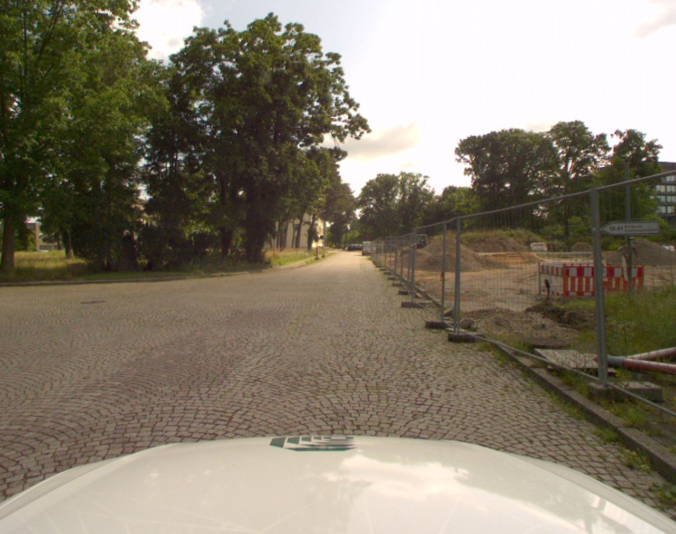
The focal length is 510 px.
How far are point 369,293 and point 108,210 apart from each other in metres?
21.9

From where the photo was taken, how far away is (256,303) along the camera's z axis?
1335 centimetres

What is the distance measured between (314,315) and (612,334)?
5814 mm

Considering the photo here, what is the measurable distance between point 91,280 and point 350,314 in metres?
18.6

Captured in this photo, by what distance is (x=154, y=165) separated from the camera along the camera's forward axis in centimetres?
3187

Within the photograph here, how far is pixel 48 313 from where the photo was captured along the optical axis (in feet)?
40.1

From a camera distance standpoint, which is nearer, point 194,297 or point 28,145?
point 194,297

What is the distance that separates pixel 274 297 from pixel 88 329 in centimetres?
578

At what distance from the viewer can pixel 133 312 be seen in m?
12.1

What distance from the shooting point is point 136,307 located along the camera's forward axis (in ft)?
42.5

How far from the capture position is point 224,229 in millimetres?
37818

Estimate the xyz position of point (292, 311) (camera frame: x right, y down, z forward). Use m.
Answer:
(-1.07, 0.97, 11.47)

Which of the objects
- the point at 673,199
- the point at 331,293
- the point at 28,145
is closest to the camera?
the point at 673,199

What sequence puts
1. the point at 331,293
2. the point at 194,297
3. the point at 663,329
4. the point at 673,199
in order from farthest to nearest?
the point at 331,293 > the point at 194,297 > the point at 663,329 > the point at 673,199

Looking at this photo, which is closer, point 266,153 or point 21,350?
point 21,350

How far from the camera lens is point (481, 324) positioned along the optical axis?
916cm

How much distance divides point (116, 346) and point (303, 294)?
8.23 m

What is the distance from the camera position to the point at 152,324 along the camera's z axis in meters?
9.99

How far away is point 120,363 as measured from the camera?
661 centimetres

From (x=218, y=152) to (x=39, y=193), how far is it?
1001cm

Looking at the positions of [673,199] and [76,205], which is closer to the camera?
[673,199]

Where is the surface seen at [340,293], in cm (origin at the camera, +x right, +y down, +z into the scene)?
(0, 81, 1606)

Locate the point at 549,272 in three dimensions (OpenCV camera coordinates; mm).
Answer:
(6515, 122, 16531)
